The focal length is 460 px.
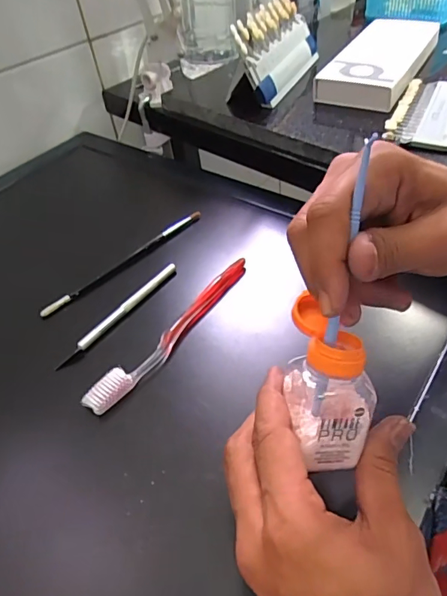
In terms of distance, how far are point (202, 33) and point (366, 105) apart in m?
0.30

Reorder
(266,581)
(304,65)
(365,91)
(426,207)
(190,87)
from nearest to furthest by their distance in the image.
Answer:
(266,581) < (426,207) < (365,91) < (304,65) < (190,87)

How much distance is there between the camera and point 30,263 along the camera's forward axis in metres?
0.60

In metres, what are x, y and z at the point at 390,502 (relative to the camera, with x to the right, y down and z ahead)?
(0.083, 0.101, 0.228)

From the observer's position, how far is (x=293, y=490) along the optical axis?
21.4cm

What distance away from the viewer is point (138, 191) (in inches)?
23.65

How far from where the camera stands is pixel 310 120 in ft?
1.62

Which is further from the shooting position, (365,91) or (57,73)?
(57,73)

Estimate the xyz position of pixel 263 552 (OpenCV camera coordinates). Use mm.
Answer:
(18, 113, 209)

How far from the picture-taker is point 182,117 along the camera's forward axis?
1.866 ft

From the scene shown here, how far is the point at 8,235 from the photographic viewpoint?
0.58 metres

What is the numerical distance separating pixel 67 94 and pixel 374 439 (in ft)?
1.98

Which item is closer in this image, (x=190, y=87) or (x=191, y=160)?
(x=191, y=160)

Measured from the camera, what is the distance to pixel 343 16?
79.8cm

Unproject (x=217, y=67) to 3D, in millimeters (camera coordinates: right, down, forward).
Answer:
(-8, -322, 642)

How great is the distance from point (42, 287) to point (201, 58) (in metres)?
0.38

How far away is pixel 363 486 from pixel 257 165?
376 mm

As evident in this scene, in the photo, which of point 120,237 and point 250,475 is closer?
point 250,475

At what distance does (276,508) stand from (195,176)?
1.465 feet

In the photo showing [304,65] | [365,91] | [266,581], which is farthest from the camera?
[304,65]

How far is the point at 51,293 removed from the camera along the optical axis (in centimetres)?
62.9

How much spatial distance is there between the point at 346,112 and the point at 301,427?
1.273 feet

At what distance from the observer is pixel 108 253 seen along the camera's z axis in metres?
0.61
